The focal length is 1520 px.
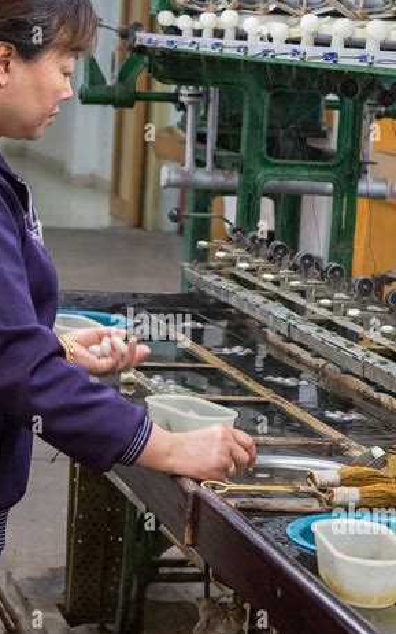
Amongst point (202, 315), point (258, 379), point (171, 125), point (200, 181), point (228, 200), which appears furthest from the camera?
point (171, 125)

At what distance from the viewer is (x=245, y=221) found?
4.41 metres

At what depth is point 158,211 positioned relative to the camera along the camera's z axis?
11455 mm

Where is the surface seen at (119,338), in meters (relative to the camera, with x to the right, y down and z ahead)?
(-0.14, 0.04, 2.77)

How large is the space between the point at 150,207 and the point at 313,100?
6599 millimetres

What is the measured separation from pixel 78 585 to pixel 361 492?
6.64ft

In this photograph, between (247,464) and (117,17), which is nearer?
(247,464)

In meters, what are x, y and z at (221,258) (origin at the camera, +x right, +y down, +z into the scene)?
(0.06, -0.16, 4.21)

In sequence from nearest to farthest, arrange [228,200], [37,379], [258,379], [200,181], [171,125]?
[37,379] < [258,379] < [200,181] < [228,200] < [171,125]

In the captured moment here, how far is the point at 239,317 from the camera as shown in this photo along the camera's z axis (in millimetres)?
3872

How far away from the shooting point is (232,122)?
507cm

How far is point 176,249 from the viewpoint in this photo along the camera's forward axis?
34.4 feet

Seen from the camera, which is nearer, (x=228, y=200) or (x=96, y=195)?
(x=228, y=200)

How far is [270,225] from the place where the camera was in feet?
27.5

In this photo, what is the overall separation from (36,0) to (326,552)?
2.74 feet

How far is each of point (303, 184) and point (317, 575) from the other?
8.99 ft

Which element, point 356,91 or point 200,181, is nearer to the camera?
point 356,91

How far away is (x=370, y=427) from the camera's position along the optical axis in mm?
2883

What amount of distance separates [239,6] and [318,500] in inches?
84.0

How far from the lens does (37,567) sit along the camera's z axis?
15.2 feet

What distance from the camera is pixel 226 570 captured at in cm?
218

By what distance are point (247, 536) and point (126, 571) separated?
1.97 meters

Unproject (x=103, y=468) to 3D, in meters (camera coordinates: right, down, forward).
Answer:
(-0.13, 0.20, 2.04)
